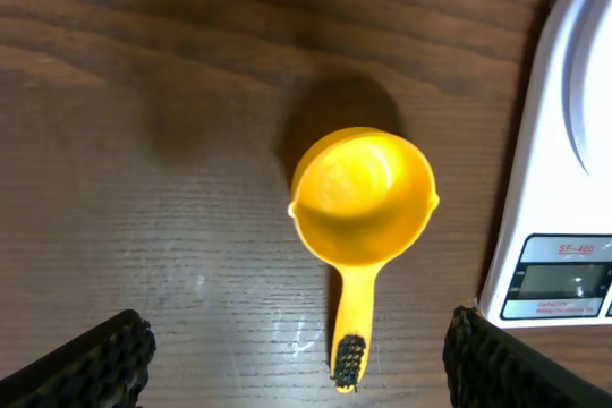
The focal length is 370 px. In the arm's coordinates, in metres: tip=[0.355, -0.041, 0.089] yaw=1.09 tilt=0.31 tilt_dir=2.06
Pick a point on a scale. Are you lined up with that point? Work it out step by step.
Scale: at (575, 273)
Spot straight below the gripper: (267, 232)
Error right in the picture ≈ 0.172 m
Error up in the picture ≈ -0.027 m
Picture right, in the arm's axes = (cos(yaw), sin(yaw)) = (cos(1.09), sin(1.09)) = (0.462, 0.887)
Picture up, in the arm's axes = (-sin(yaw), cos(yaw)) = (-0.887, 0.462)
Move = error right × picture right + error up × picture up = 0.172 × (0.462, 0.887) + (-0.027) × (-0.887, 0.462) = (0.103, 0.140) m
New position = tip + move = (0.355, -0.041) + (0.103, 0.140) = (0.458, 0.099) m
Distance to move = √(0.103² + 0.140²) = 0.174 m
Lined up (within 0.02 m)? 0.174 ≥ 0.02, so no
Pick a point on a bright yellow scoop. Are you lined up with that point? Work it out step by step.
Bright yellow scoop: at (365, 200)
Spot straight below the gripper: (267, 232)
Error right in the picture ≈ 0.050 m
Error up in the picture ≈ 0.016 m
Picture right, in the arm's axes = (cos(yaw), sin(yaw)) = (cos(1.09), sin(1.09)) = (0.462, 0.887)
Picture up, in the arm's axes = (-sin(yaw), cos(yaw)) = (-0.887, 0.462)
Move = error right × picture right + error up × picture up = 0.050 × (0.462, 0.887) + 0.016 × (-0.887, 0.462) = (0.009, 0.052) m
New position = tip + move = (0.355, -0.041) + (0.009, 0.052) = (0.364, 0.011) m
Distance to move = √(0.009² + 0.052²) = 0.053 m
Lined up (within 0.02 m)? 0.053 ≥ 0.02, so no
